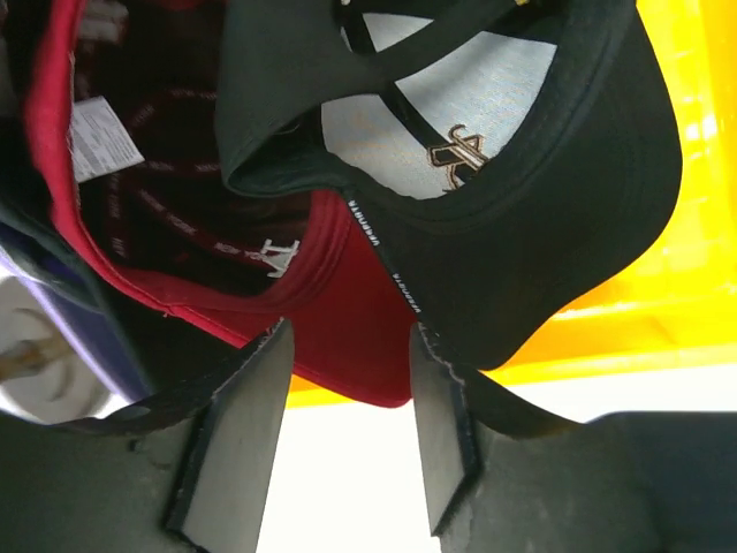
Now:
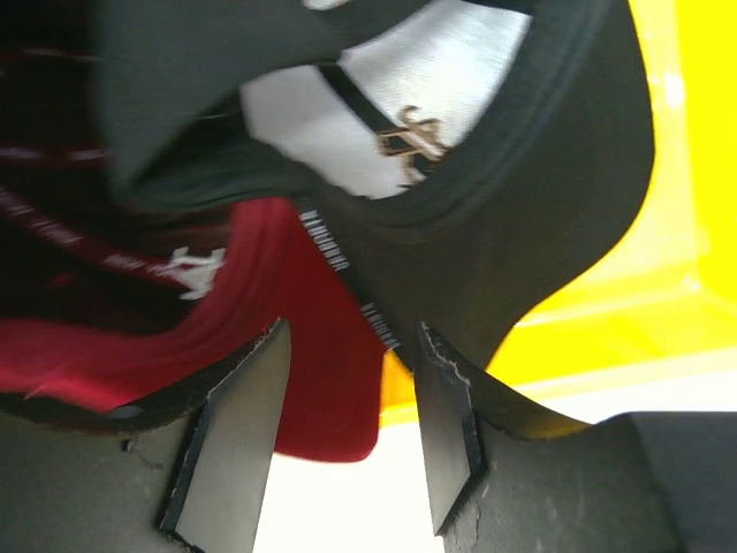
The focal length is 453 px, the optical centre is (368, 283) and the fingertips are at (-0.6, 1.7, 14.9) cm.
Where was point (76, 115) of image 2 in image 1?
[202, 138]
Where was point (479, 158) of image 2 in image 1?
[512, 167]
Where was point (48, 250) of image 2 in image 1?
[175, 237]
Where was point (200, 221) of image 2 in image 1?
[286, 218]
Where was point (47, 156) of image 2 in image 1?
[180, 168]
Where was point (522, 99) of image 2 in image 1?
[551, 116]
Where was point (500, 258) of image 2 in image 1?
[529, 254]
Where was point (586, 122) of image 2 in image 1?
[611, 135]
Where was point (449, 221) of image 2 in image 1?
[481, 218]
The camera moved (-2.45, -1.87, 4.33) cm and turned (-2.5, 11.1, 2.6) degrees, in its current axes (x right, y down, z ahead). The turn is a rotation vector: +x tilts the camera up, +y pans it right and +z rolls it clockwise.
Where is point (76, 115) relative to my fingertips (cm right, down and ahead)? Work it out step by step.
In image 1: (202, 138)
Lens distortion: small
With the camera's turn undone = (202, 138) rotated by (2.5, -11.1, -2.6) degrees = (82, 111)
Shift in x = 82 - 76 = 6 px, too small to triangulate
Depth by eye ≈ 22.4 cm
Right of the camera ≈ -14.7 cm
Down from the camera ≈ -8.4 cm
From the fingertips = (right, down, depth) - fingertips = (-14.7, -8.4, 22.4) - (-0.6, 1.7, 14.9) = (-14.1, -10.1, 7.5) cm
Would the fingertips close on that exact spot? no
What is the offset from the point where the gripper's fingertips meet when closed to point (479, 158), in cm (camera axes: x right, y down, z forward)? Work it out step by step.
In image 1: (512, 167)
Lens distortion: small
With the camera's turn undone = (512, 167) rotated by (2.5, -11.1, -2.6) degrees = (415, 146)
Shift in x = 415 - 479 = -64 px
Pixels from centre = 415 - 368 = 47 px
Depth = (focal length · move right - pixels from centre · move ahead) / shift = (453 · (-2.45) - 47 · 4.33) / (-64) = (-1109.85 - 203.51) / (-64) = -1313.36 / (-64) = 20.5 cm
Right of the camera = (x - centre x) · depth / focal length = (479 - 368) · 20.5 / 453 = 5.0 cm
Down from the camera = (y - centre y) · depth / focal length = (158 - 283) · 20.5 / 453 = -5.7 cm
From the fingertips = (right, down, depth) - fingertips = (5.0, -5.7, 20.5) - (-0.6, 1.7, 14.9) = (5.6, -7.4, 5.6) cm
Would the fingertips close on that exact spot? no
